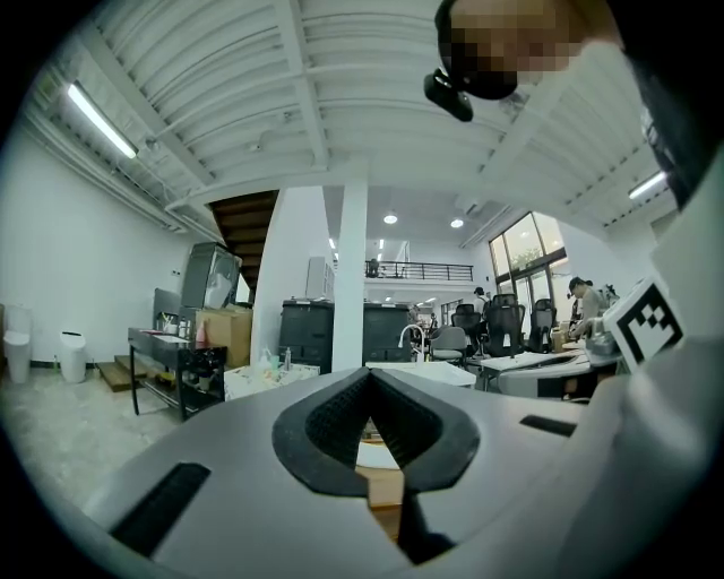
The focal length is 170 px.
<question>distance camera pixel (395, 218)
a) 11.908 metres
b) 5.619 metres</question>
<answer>b)</answer>
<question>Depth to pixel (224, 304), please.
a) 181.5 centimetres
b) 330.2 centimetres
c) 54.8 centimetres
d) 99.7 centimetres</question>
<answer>a)</answer>
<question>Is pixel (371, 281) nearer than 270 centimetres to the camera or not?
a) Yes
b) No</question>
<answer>b)</answer>
